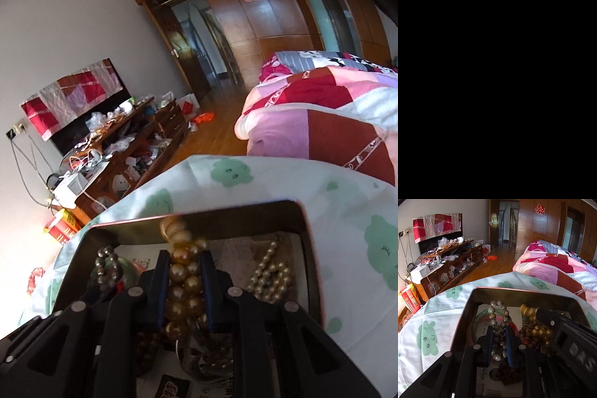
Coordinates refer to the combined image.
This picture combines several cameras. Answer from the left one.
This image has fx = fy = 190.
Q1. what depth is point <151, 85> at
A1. ~1940 mm

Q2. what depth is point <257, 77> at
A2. ~2245 mm

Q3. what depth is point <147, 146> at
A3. ~1487 mm

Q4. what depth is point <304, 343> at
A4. ~45 mm

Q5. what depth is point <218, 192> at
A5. ~195 mm

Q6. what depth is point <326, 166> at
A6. ~165 mm

